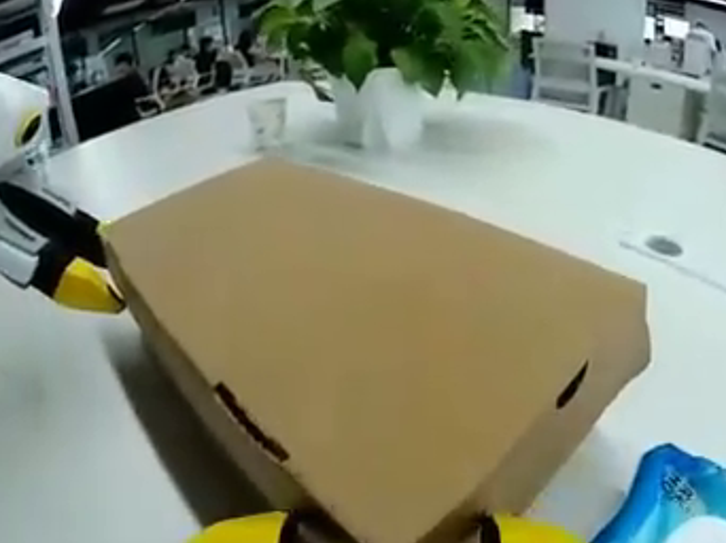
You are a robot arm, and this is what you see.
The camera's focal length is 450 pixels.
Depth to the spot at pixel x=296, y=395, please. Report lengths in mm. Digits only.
126
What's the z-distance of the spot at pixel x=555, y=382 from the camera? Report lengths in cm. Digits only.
11.9
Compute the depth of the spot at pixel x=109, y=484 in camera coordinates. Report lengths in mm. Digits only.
201
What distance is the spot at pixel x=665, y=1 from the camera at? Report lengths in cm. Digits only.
400.0
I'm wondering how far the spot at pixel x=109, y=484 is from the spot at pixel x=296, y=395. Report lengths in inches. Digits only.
6.5
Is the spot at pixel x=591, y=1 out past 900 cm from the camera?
No
